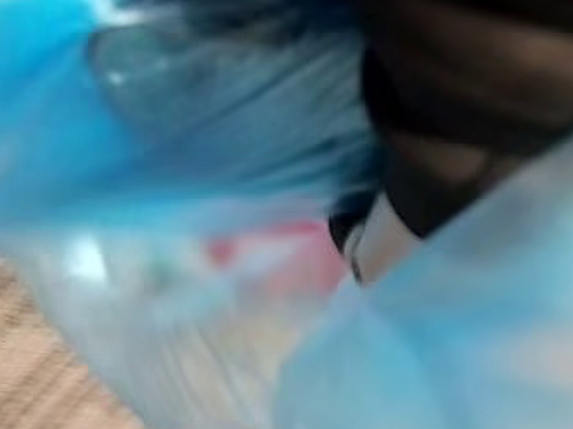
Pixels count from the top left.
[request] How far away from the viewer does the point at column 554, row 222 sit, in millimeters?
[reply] 68 millimeters
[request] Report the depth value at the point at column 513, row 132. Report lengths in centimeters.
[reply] 5.5 centimeters
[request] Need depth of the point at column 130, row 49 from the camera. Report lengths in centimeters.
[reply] 9.5 centimeters
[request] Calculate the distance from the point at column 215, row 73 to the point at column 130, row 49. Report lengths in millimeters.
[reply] 17 millimeters
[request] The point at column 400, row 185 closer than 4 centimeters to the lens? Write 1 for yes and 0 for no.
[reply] 0
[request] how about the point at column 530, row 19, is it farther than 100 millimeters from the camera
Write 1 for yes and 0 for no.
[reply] 0
